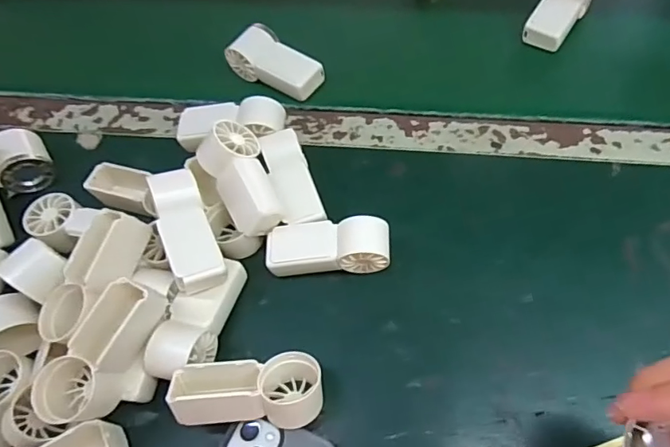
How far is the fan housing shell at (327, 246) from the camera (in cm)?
38.4
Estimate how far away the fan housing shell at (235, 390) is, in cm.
32.5
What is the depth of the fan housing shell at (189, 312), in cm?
35.8
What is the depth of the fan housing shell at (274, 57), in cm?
49.4
